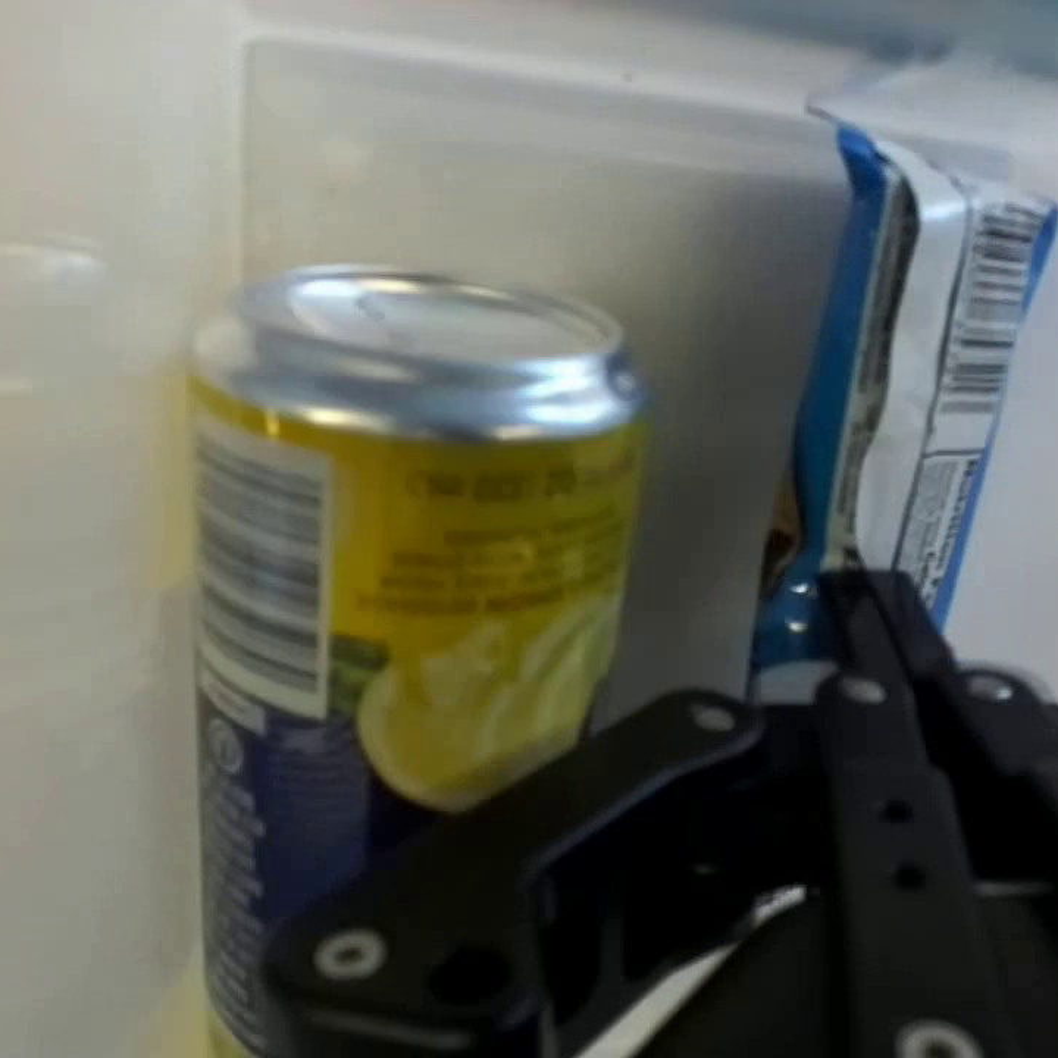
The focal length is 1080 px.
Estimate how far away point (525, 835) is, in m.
0.10
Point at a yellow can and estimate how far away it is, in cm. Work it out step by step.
Position in the image: (422, 588)
Endpoints: (195, 660), (614, 650)
Span in pixels = √((614 − 195)² + (660 − 650)²) = 419 px
Actual span ≈ 5.3 cm
Depth = focal length × actual span / span in pixels = 1080 × 5.3 / 419 = 13.7 cm
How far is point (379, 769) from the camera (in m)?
0.13
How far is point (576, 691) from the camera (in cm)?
14.2
